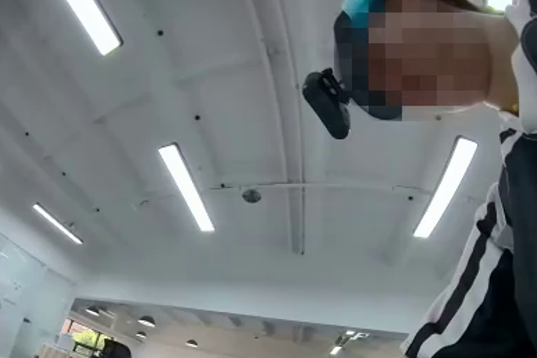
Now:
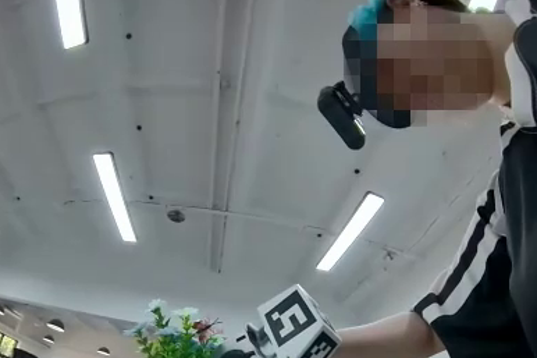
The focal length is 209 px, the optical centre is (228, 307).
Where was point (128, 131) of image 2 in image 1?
[188, 123]
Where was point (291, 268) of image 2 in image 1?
[383, 238]
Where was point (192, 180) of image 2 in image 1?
[262, 158]
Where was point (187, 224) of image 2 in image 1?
[263, 204]
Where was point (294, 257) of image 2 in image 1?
[385, 225]
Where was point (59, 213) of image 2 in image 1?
[137, 217]
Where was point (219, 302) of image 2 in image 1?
[306, 285]
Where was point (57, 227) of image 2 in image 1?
[138, 230]
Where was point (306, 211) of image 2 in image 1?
[392, 170]
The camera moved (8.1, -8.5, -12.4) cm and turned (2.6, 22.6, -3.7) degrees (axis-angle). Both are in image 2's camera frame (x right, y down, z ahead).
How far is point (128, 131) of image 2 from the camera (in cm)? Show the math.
In image 1: (188, 123)
Lens distortion: too large to triangulate
Estimated depth ≈ 193.8 cm
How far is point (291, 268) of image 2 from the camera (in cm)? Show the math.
In image 1: (383, 238)
Lens distortion: too large to triangulate
Estimated depth ≈ 360.5 cm
